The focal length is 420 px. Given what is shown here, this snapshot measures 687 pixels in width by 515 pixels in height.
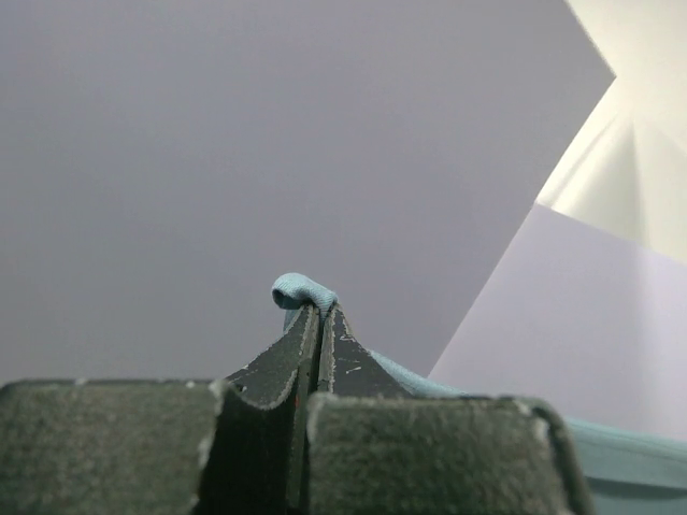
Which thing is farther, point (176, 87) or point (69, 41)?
point (176, 87)

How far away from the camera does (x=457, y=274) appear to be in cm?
98.8

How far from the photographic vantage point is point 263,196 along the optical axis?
2.255 ft

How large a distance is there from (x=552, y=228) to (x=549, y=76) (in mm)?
323

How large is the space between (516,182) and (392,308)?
40.0 centimetres

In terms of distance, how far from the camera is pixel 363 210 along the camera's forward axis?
2.590ft

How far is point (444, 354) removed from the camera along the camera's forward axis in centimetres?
109.0

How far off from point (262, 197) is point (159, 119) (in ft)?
0.619

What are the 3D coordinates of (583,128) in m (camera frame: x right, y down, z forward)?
(0.571, -0.307, 0.997)

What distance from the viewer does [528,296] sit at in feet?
3.127

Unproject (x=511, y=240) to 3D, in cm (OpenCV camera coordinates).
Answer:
(40.9, -4.2, 102.5)

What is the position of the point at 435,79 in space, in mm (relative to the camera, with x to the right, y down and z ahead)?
(164, -316, 745)

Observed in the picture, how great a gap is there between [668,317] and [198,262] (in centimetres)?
82.5

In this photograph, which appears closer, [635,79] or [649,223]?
[649,223]

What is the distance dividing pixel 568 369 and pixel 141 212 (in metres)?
0.841

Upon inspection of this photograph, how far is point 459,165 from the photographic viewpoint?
0.854m

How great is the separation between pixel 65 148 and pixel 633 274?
972 mm

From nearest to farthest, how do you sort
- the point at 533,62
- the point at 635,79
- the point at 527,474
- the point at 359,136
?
the point at 527,474, the point at 359,136, the point at 533,62, the point at 635,79

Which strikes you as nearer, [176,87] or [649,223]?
[176,87]

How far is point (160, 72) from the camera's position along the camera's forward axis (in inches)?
21.68

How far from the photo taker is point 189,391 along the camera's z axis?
33mm

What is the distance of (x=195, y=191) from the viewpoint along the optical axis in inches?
24.94

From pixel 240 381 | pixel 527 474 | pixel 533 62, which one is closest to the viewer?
pixel 527 474
